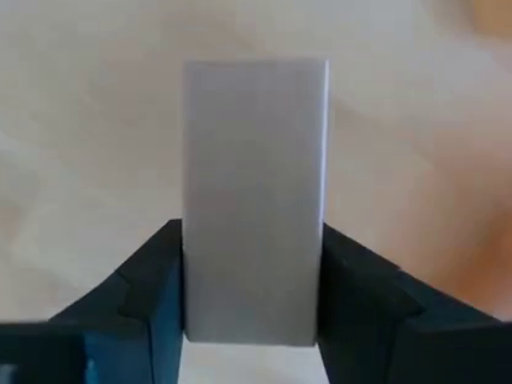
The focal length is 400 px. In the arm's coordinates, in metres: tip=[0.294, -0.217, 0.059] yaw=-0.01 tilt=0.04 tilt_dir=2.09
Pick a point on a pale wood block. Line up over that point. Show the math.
Pale wood block: at (252, 199)
Going straight down, the gripper lands at: (236, 242)
Offset right in the image ≈ 0.001 m
Offset up in the image ≈ 0.021 m
Image right, in the arm's axes = (cos(yaw), sin(yaw)) = (cos(-0.01), sin(-0.01)) = (1.000, -0.010)
Image up, in the arm's axes = (-sin(yaw), cos(yaw)) = (0.010, 1.000)
Move = offset right × image right + offset up × image up = 0.001 × (1.000, -0.010) + 0.021 × (0.010, 1.000) = (0.001, 0.021) m
Target = tip + move = (0.294, -0.217) + (0.001, 0.021) = (0.295, -0.196) m
Length of the move = √(0.001² + 0.021²) = 0.021 m
Lined up before the move (within 0.02 m)? 0.021 ≥ 0.02, so no
